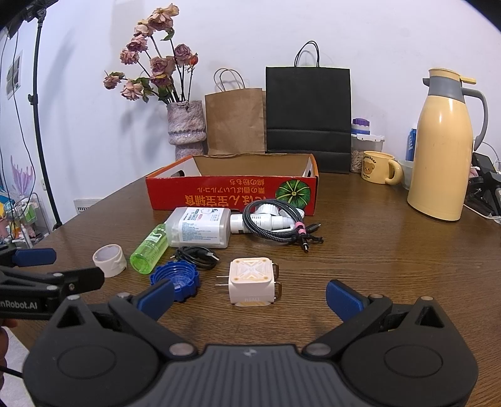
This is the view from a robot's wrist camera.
- Rotate the picture 90 degrees clockwise. Does the yellow mug end up above or below the blue cap at pixel (x=183, y=274)?
- Below
- Putting the blue cap at pixel (x=183, y=274) and the yellow mug in a lunchbox without changing their sideways order in the image, on which side does the yellow mug end up: left or right?
- Right
